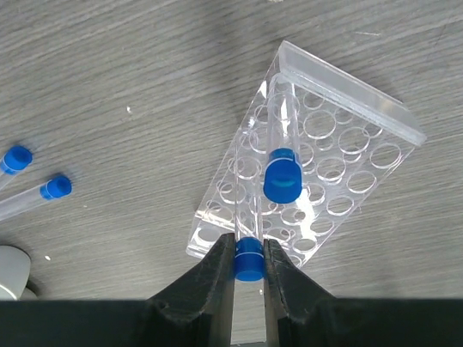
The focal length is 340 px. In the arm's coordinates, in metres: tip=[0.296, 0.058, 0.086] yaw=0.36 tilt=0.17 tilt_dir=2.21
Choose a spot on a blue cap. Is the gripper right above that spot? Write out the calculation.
Blue cap: pixel (248, 259)
Spot straight below the gripper: (248, 243)
Gap right in the image ~ 0.001 m
Gap up in the image ~ 0.006 m (as if seen from straight overhead; perspective puts the point's pixel below the landing spot)
Image right, in the arm's axes = (cos(yaw), sin(yaw)) = (cos(0.36), sin(0.36)) = (0.936, 0.352)
Image up, in the arm's axes = (-sin(yaw), cos(yaw)) = (-0.352, 0.936)
Move = gap right * image right + gap up * image up = 0.001 * (0.936, 0.352) + 0.006 * (-0.352, 0.936) = (-0.001, 0.006) m
Goal = tip + move = (0.296, 0.058) + (-0.001, 0.006) = (0.295, 0.064) m
Distance to move = sqrt((-0.001)**2 + 0.006**2) = 0.006 m
Lined up (within 0.02 m)? 0.006 < 0.02, so yes
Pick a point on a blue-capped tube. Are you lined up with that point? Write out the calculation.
Blue-capped tube: pixel (17, 158)
Spot straight below the gripper: (248, 243)
Gap right in the image ~ -0.143 m
Gap up in the image ~ -0.001 m
Image right, in the arm's axes = (cos(yaw), sin(yaw)) = (cos(0.36), sin(0.36)) = (0.936, 0.352)
Image up, in the arm's axes = (-sin(yaw), cos(yaw)) = (-0.352, 0.936)
Move = gap right * image right + gap up * image up = -0.143 * (0.936, 0.352) + (-0.001) * (-0.352, 0.936) = (-0.133, -0.051) m
Goal = tip + move = (0.296, 0.058) + (-0.133, -0.051) = (0.163, 0.007) m
Distance to move = sqrt((-0.133)**2 + (-0.051)**2) = 0.142 m
Lined up (within 0.02 m)? 0.142 >= 0.02, so no
